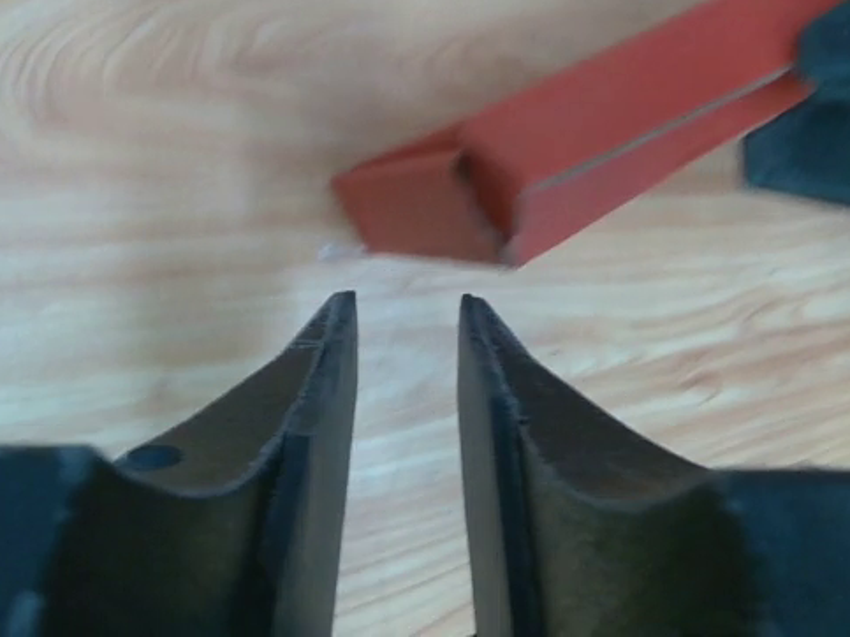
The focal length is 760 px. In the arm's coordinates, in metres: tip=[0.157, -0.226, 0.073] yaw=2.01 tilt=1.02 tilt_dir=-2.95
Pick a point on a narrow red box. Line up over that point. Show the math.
Narrow red box: pixel (490, 189)
Going straight down, the gripper lands at: (318, 301)
Offset right in the picture ≈ 0.010 m
Offset up in the picture ≈ 0.023 m
Picture right, in the arm's axes = (cos(yaw), sin(yaw)) = (cos(2.01), sin(2.01)) = (-0.425, 0.905)
Picture up, in the arm's axes = (-sin(yaw), cos(yaw)) = (-0.905, -0.425)
Move = offset right × picture right + offset up × picture up = 0.010 × (-0.425, 0.905) + 0.023 × (-0.905, -0.425) = (-0.025, -0.001) m
Goal = tip + move = (0.157, -0.226) + (-0.025, -0.001) = (0.132, -0.227) m
Distance to move = √((-0.025)² + (-0.001)²) = 0.025 m
Already lined up (within 0.02 m)? 0.025 ≥ 0.02, so no
